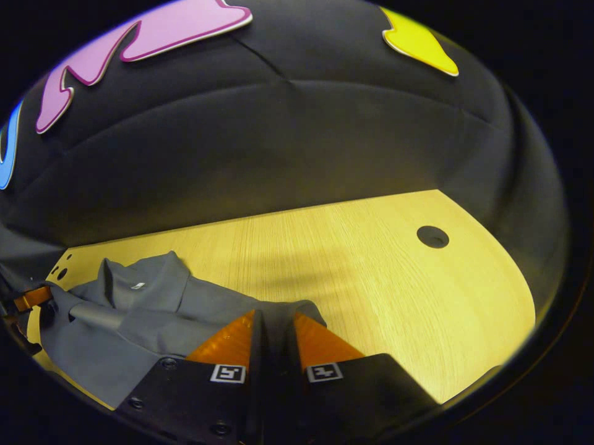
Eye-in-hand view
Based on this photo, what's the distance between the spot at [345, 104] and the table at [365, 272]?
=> 221mm
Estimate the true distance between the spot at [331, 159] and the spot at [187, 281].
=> 266mm
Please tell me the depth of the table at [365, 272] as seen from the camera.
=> 204mm
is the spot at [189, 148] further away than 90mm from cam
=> yes
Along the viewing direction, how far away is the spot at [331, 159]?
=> 258mm
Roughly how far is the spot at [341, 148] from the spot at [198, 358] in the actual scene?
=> 282mm
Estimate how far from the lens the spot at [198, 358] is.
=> 66mm
